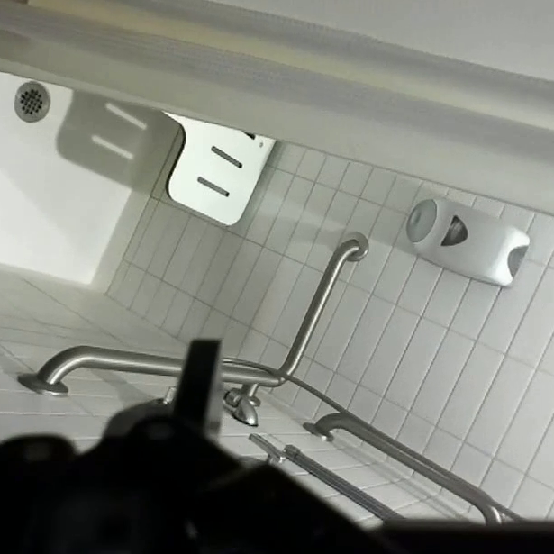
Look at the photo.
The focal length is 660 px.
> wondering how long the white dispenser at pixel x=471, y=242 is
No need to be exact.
I'd put the white dispenser at pixel x=471, y=242 at 27 centimetres.
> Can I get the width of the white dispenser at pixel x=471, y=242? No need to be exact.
The white dispenser at pixel x=471, y=242: about 14 centimetres.
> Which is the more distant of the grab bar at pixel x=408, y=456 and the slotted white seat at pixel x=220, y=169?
The slotted white seat is farther.
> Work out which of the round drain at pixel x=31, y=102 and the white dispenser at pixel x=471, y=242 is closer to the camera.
The white dispenser.
